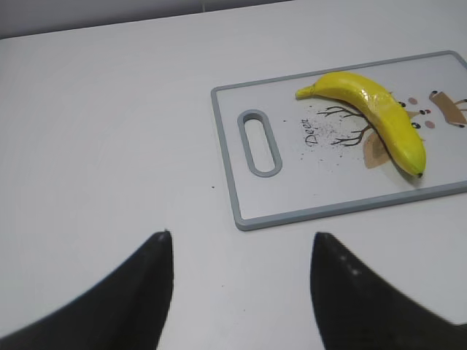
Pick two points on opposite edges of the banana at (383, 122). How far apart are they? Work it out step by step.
Real size ≈ 15.8 cm
Edge pixels: (319, 79), (424, 149)
Size in pixels = √((424 - 319)² + (149 - 79)²) = 126 px
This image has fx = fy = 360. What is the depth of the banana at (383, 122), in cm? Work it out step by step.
Distance from the camera = focal length × real size / size in pixels = 360 × 15.8 / 126 = 45.1 cm
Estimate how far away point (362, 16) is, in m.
0.60
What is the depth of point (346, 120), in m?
0.45
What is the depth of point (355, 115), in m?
0.46
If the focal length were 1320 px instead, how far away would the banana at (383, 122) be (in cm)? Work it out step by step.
Distance from the camera = focal length × real size / size in pixels = 1320 × 15.8 / 126 = 165.5 cm
